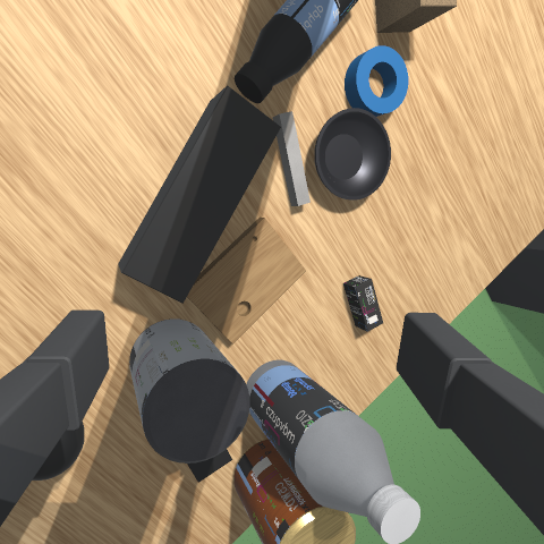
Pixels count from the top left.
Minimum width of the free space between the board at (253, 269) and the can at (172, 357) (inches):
0.4 in
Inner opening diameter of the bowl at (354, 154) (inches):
3.1 in
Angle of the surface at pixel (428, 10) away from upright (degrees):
2 degrees
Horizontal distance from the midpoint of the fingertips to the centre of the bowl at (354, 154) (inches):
8.1 in
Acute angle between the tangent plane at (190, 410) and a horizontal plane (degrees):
0 degrees
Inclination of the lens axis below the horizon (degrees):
64 degrees
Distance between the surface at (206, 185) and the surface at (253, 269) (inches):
3.8 in
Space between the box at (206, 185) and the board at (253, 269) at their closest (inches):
0.3 in
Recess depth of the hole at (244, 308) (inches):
0.3 in
